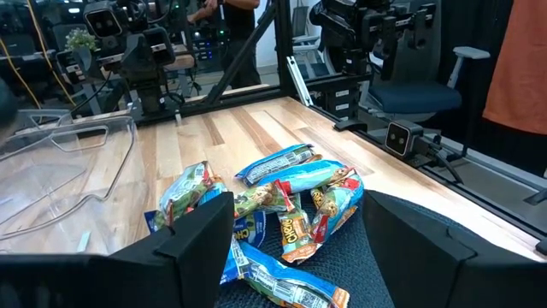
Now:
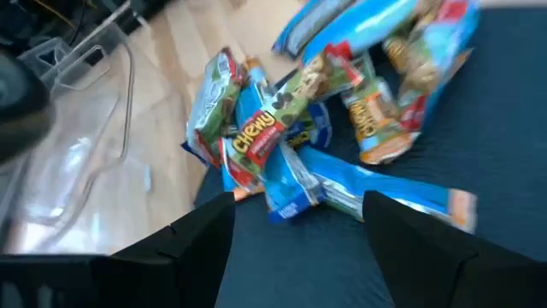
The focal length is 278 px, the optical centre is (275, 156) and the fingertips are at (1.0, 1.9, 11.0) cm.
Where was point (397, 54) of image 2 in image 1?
[318, 198]
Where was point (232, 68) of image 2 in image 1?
[205, 175]
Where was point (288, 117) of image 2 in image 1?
[242, 209]
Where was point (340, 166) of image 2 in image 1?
[266, 257]
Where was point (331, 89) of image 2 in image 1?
[272, 204]
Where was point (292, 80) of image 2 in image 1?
[249, 191]
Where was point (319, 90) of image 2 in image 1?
[265, 201]
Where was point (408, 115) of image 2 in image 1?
[317, 228]
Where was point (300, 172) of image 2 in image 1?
[237, 252]
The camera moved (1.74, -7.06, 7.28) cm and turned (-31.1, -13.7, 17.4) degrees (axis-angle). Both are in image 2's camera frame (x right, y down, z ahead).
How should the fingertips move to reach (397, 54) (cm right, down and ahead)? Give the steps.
In image 1: (318, 198)
Lens distortion: small
Without the rotation = (318, 198) rotated by (31.1, 13.7, -17.4) degrees = (385, 10)
Parallax in y = 10 - 54 = -44 px
Pixels from centre = 10 - 156 = -146 px
Depth = (focal length * move down - pixels from centre * move ahead) / parallax = (278 * (-7.06) - (-146) * 7.28) / (-44) = (-1962.68 - (-1062.88)) / (-44) = -899.8 / (-44) = 20.4 cm
Right of the camera = (x - centre x) * depth / focal length = (397 - 275) * 20.4 / 278 = 9.0 cm
Down from the camera = (y - centre y) * depth / focal length = (54 - 156) * 20.4 / 278 = -7.5 cm
Offset = (right, down, depth) - fingertips = (9.0, -7.5, 20.4) - (1.0, 1.9, 11.0) = (8.0, -9.4, 9.4) cm
Between the fingers? no
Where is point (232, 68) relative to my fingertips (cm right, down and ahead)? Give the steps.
In image 1: (205, 175)
Lens distortion: small
Without the rotation = (205, 175) rotated by (31.1, 13.7, -17.4) degrees = (255, 29)
Parallax in y = 29 - 68 = -39 px
Pixels from centre = 29 - 156 = -127 px
Depth = (focal length * move down - pixels from centre * move ahead) / parallax = (278 * (-7.06) - (-127) * 7.28) / (-39) = (-1962.68 - (-924.56)) / (-39) = -1038.12 / (-39) = 26.6 cm
Right of the camera = (x - centre x) * depth / focal length = (232 - 275) * 26.6 / 278 = -4.1 cm
Down from the camera = (y - centre y) * depth / focal length = (68 - 156) * 26.6 / 278 = -8.4 cm
Offset = (right, down, depth) - fingertips = (-4.1, -8.4, 26.6) - (1.0, 1.9, 11.0) = (-5.1, -10.3, 15.6) cm
Between the fingers? no
